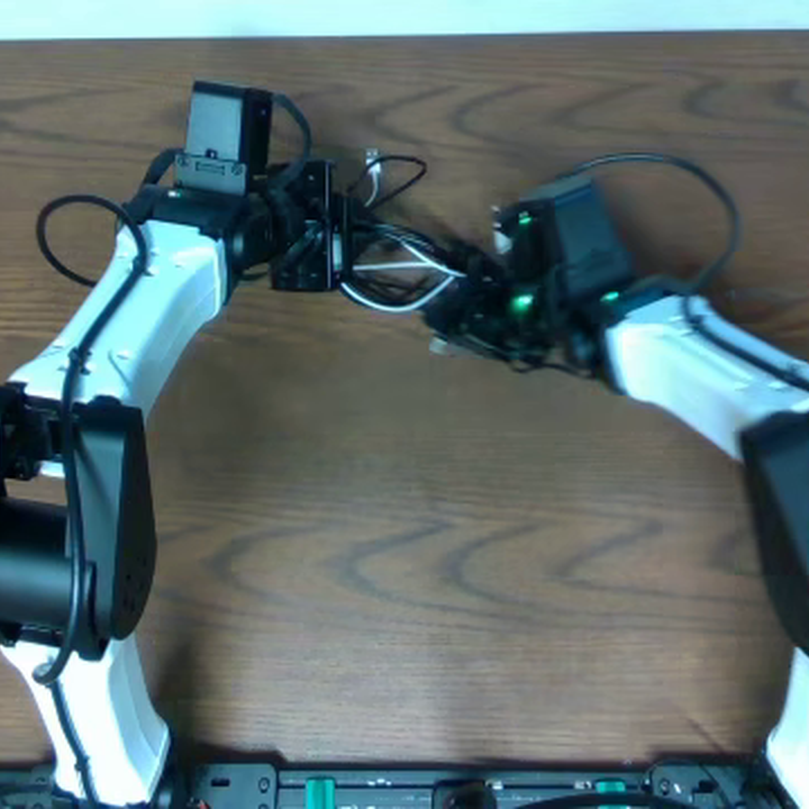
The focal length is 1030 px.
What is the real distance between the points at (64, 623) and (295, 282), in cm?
38.9
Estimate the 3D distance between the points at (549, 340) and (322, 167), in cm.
22.3
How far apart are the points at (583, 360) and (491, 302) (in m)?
0.151
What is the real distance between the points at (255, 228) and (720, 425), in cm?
32.5
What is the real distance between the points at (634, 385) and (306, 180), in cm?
30.6
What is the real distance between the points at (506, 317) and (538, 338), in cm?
3.2
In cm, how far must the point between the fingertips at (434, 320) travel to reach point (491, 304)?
10.3
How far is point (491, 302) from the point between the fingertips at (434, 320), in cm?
10.3
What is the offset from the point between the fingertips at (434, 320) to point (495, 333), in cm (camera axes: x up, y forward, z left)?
-1.9, -9.2, -4.4
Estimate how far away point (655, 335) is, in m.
0.637
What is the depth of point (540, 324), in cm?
79.3
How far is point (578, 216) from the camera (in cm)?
72.3
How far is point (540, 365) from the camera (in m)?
0.872
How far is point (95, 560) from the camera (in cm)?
49.2
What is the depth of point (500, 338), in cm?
83.5
